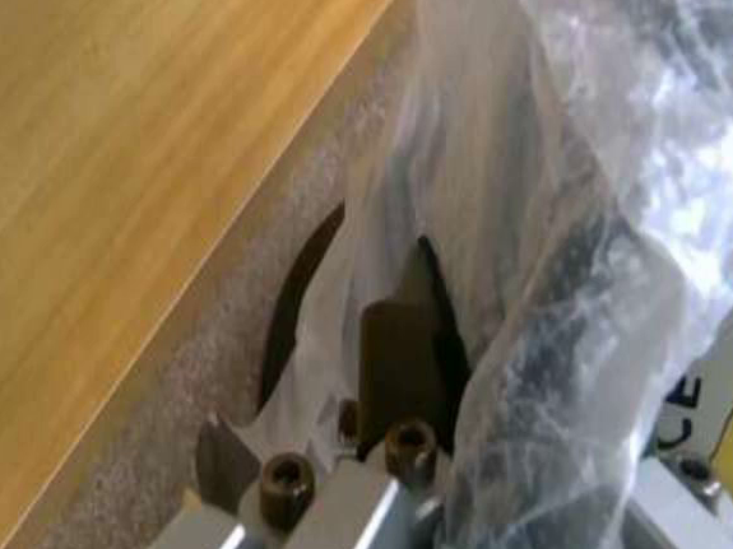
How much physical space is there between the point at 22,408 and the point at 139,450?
4.03 inches

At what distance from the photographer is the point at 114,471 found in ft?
1.075

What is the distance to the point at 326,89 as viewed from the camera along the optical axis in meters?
0.307

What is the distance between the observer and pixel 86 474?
0.324 meters

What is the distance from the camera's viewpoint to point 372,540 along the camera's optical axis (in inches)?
3.41

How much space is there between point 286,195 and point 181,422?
0.389 ft

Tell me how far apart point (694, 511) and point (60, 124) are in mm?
258

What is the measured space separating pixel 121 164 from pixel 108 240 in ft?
0.084

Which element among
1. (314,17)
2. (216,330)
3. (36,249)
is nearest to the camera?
(36,249)

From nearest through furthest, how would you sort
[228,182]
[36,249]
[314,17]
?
[36,249] → [228,182] → [314,17]

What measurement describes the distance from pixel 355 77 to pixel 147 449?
18.9 cm

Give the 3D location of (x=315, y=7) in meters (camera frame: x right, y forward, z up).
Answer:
(-0.025, 0.313, 0.100)

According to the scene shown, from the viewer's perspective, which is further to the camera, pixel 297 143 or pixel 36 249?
pixel 297 143

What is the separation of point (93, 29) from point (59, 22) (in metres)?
0.014

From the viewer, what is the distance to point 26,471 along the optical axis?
233mm

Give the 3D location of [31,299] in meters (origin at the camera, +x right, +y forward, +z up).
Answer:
(-0.131, 0.245, -0.007)

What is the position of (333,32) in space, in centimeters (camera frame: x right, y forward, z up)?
(-1.6, 31.4, 9.1)

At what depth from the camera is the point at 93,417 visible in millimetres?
244

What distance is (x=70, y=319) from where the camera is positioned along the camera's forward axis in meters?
0.248

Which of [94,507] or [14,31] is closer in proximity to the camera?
[14,31]

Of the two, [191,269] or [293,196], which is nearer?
[191,269]

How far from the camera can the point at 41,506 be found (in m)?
0.246

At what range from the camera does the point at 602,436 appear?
9.0 cm
